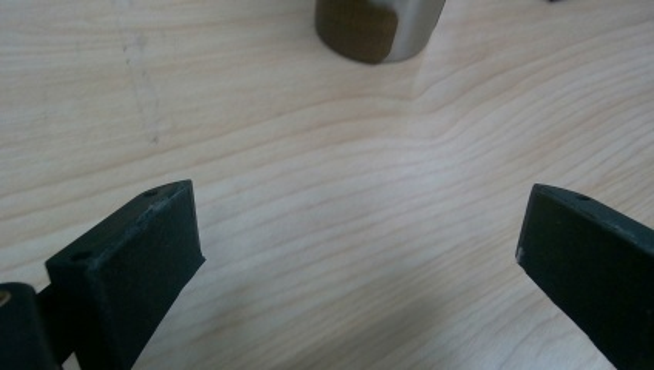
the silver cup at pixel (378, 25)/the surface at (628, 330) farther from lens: the silver cup at pixel (378, 25)
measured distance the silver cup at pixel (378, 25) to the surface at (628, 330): 145 mm
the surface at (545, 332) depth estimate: 116 mm
